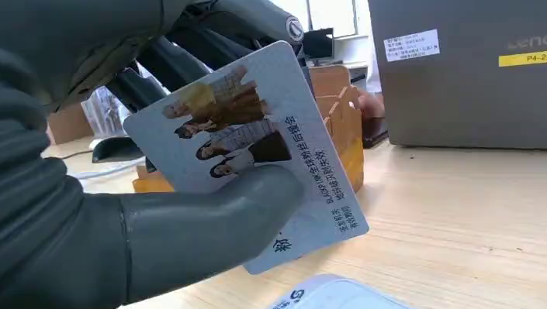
**How far away from the viewer does the spot at 367,203 sit? (in cm) Number only.**
32.5

**What's the additional depth of the spot at 65,130 compared with the spot at 521,26? (in cm) Number only.**
66.5

**how far is the spot at 286,271 from the spot at 480,48 in real life
(in cm) Number only.**
32.6

**Farther one, the spot at 74,121 or the spot at 358,176?**
spot at 74,121

